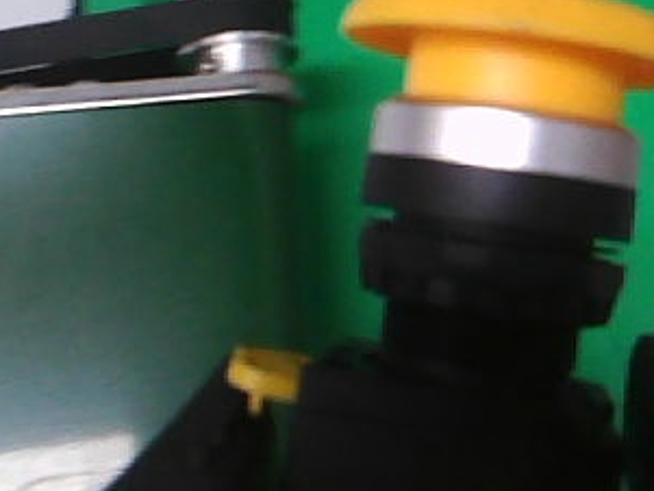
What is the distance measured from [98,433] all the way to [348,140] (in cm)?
11.9

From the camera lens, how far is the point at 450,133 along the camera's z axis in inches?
3.99

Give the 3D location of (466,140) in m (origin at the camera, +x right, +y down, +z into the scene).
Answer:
(0.013, -0.010, 0.101)

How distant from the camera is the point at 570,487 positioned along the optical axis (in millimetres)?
98

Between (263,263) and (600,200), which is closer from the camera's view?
(600,200)

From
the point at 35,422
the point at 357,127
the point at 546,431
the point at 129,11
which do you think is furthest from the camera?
the point at 357,127

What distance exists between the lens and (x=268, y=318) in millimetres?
227

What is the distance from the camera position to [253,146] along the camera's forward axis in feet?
0.768

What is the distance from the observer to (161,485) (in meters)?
0.090

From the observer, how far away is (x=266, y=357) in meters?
0.113

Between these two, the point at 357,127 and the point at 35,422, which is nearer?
the point at 35,422

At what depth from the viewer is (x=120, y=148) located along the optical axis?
0.758ft

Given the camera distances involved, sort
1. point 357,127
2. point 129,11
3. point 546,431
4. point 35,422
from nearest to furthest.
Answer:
point 546,431
point 35,422
point 129,11
point 357,127

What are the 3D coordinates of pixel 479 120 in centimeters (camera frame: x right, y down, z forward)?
(1.4, -1.2, 10.0)

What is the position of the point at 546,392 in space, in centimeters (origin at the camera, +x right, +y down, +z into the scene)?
(2.1, 1.4, 10.2)

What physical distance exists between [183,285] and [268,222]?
0.022 metres

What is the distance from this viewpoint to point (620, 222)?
106 millimetres

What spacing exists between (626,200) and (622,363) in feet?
0.667

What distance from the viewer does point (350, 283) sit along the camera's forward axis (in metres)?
0.299

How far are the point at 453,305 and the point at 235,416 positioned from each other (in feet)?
0.074

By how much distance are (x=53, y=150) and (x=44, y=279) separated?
27 millimetres

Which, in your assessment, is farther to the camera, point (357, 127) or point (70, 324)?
point (357, 127)
